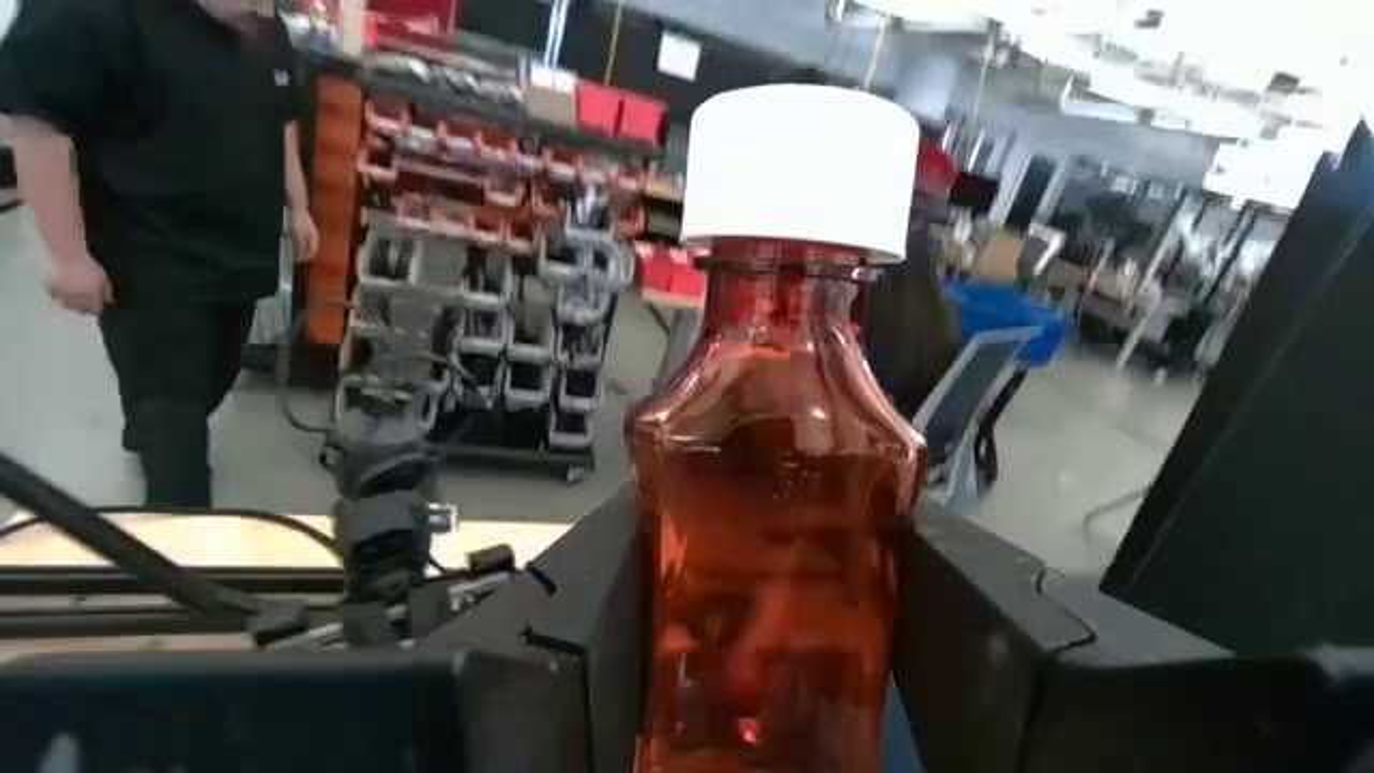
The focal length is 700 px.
Input: In cm, what is the displacement from the camera's optical center to the orange-red bottle? Use the axes x right, y up, z forward.
Output: (1.0, -1.4, 7.7)
